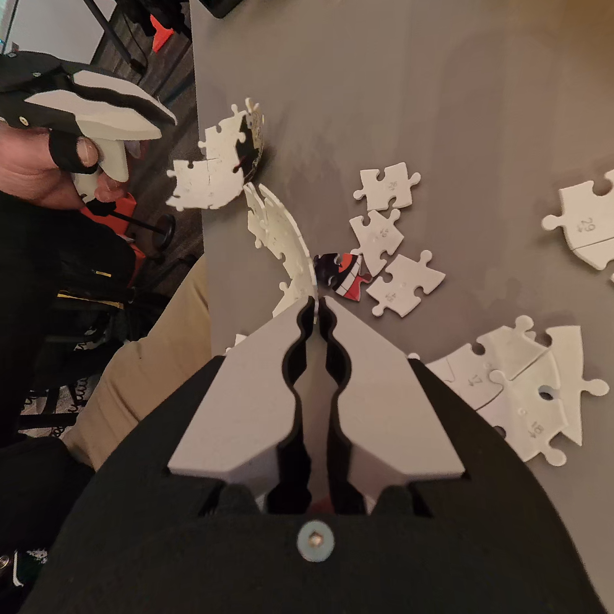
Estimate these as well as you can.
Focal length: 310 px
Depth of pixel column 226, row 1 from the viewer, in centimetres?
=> approximately 38.1 centimetres
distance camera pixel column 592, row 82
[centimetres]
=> approximately 12.8 centimetres
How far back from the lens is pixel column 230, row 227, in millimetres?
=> approximately 275 millimetres
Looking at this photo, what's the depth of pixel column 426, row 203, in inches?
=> approximately 6.4 inches
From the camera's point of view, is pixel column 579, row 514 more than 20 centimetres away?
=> nope
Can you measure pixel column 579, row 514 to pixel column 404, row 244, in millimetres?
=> approximately 130 millimetres
